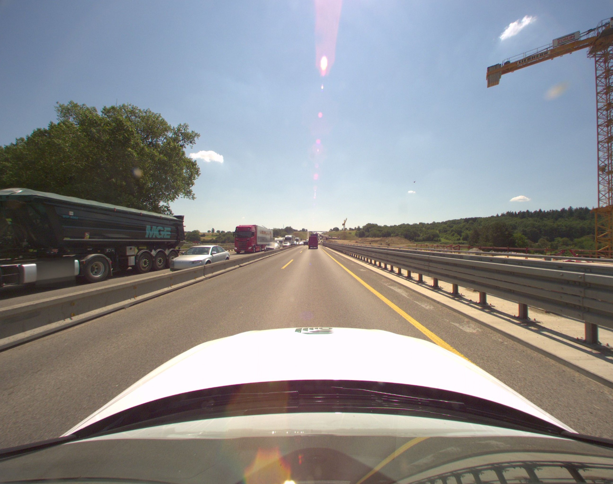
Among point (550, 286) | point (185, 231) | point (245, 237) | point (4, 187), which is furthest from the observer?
point (245, 237)

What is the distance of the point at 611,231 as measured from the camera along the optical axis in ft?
109

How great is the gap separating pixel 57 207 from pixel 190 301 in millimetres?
6541

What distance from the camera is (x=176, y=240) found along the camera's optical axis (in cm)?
1492

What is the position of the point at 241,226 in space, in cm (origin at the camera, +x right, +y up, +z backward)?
(-989, 207, -3279)

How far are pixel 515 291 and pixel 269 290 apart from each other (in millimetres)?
5935

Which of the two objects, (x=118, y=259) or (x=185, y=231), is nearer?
(x=118, y=259)

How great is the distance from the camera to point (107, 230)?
9.76m

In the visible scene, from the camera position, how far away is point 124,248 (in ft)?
36.3

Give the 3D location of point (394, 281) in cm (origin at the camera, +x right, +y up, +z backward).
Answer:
(317, -152, -871)

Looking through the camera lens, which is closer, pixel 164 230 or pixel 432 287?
pixel 432 287

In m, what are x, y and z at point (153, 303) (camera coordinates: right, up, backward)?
(-4.14, -1.62, -6.03)

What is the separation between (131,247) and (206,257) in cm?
343

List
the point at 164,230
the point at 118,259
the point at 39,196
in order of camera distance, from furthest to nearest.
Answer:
the point at 164,230 > the point at 118,259 > the point at 39,196

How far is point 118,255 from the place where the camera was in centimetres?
1094

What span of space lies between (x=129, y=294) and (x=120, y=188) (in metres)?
36.9

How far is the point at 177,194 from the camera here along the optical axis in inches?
1326

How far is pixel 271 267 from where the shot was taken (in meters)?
14.0

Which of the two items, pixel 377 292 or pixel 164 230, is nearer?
pixel 377 292

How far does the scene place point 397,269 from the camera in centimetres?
1186

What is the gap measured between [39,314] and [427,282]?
960 centimetres

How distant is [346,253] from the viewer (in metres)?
26.2

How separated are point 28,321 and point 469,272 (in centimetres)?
829
